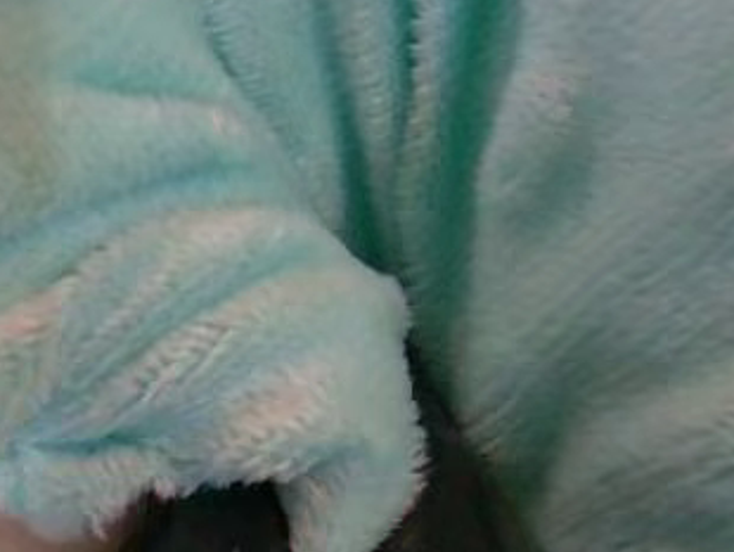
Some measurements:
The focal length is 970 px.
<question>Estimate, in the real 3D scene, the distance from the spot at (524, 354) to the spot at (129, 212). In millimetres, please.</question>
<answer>35</answer>
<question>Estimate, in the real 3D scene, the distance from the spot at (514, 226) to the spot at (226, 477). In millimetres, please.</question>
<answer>33</answer>
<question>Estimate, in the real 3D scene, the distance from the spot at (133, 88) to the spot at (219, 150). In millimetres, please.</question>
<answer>8</answer>
